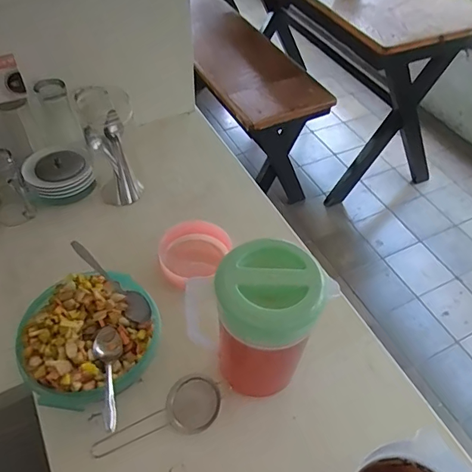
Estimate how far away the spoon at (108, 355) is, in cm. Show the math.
Edges: (107, 325), (107, 431)
True size parallel to the image plane ≈ 13.8 cm
Size in pixels = 431 - 325 = 106 px
Focal length ≈ 440 px
Distance = focal length * true size / size in pixels = 440 * 13.8 / 106 = 57.3 cm
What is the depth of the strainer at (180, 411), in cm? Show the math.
Edges: (97, 458), (207, 376)
True size parallel to the image plane ≈ 18.7 cm
Size in pixels = sqrt((207 - 97)^2 + (458 - 376)^2) = 137 px
Distance = focal length * true size / size in pixels = 440 * 18.7 / 137 = 60.1 cm
